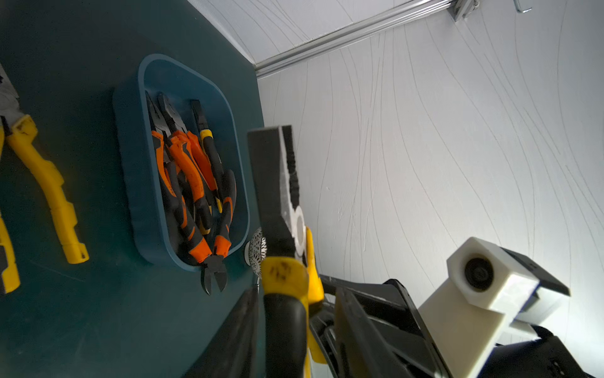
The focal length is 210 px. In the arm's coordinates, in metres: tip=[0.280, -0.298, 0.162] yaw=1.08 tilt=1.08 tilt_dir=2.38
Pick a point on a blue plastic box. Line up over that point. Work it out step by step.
Blue plastic box: at (162, 75)
Spot straight below the gripper: (229, 313)
Gap right in the image: about -0.133 m
Gap up in the image: about 0.253 m
Image right, in the arm's axes = (cos(yaw), sin(yaw)) = (cos(1.08), sin(1.08)) = (0.471, 0.882)
Image up, in the arm's axes = (-sin(yaw), cos(yaw)) = (-0.882, 0.471)
Move = gap right * image right + gap up * image up = -0.133 * (0.471, 0.882) + 0.253 * (-0.882, 0.471) = (-0.286, 0.002) m
Goal = tip + move = (0.280, -0.298) + (-0.286, 0.002) = (-0.006, -0.296) m
Distance to move = sqrt((-0.286)^2 + 0.002^2) = 0.286 m
Lined up already (within 0.02 m)? 0.286 >= 0.02, so no
